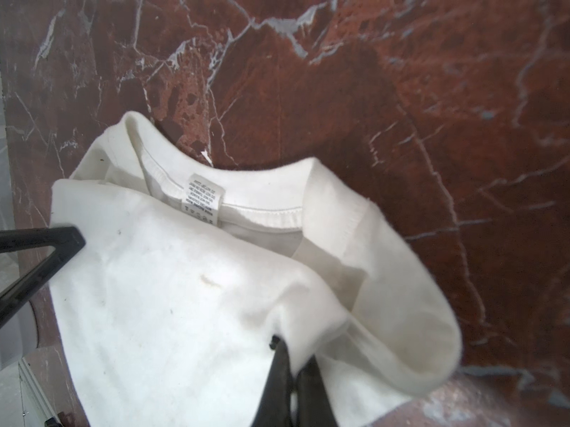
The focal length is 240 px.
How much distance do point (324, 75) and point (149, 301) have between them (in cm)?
15.6

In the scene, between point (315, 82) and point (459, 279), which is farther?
point (315, 82)

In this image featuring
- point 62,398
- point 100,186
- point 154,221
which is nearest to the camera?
point 154,221

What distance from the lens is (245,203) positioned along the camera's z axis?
0.420 ft

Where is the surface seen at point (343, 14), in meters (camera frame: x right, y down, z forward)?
(0.024, -0.075, 0.097)

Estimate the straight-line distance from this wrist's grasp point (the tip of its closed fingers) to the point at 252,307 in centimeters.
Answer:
2.4

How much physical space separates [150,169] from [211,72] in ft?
0.255

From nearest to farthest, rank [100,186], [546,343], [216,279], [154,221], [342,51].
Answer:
[546,343]
[342,51]
[216,279]
[154,221]
[100,186]

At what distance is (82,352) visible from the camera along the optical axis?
0.199m

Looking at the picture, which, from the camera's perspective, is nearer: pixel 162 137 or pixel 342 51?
pixel 342 51

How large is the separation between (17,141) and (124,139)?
14.26 inches

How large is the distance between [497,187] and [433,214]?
19 millimetres

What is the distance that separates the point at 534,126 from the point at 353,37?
0.067 metres

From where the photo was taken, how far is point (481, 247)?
79 mm

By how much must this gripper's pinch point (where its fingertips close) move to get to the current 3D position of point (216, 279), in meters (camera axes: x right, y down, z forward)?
(-0.035, -0.020, 0.027)

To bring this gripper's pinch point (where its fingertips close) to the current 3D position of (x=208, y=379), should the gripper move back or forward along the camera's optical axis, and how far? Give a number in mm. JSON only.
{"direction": "forward", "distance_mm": 34}

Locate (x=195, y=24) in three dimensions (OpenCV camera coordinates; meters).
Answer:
(-0.053, -0.105, 0.144)

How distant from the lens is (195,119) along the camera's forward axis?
15.1cm

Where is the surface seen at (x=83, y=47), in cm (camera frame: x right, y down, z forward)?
(-18.4, -14.3, 22.6)

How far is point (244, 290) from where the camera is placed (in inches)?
4.37

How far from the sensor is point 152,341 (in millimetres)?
154

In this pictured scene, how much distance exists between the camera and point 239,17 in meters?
0.125

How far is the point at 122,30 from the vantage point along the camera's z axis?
0.188 metres

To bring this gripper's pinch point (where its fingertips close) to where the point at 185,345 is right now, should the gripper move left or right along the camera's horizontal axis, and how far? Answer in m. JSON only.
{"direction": "left", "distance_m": 0.057}

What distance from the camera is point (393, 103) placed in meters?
0.089

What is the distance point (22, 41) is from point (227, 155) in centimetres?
39.9

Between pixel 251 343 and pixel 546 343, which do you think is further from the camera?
pixel 251 343
